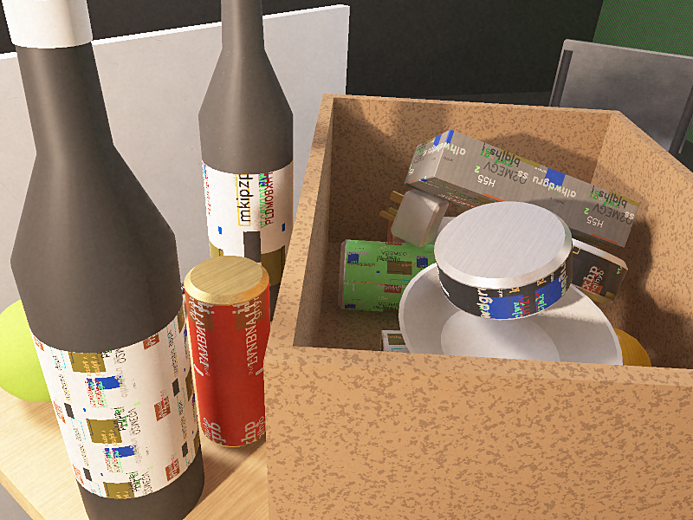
How far from the camera would you say the charger at (416, 216) is in mm? A rough figure will do. -> roughly 522 mm
I want to know how far the charger at (416, 216) is from the box at (518, 179). (Unit: mm) A rough figure will do. -> roughly 101 mm
Between the bottle at (100, 285) and the can at (504, 260), how far is it in mm? A rough figure will do. -> roughly 224 mm
How far back from the lens is the spot at (183, 479) in mm? A rough figure will do. -> roughly 352 mm
Tell me how far into the scene the bottle at (100, 285) sits, measured from the camera. (Unit: mm) A rough figure will do. -> roughly 258 mm
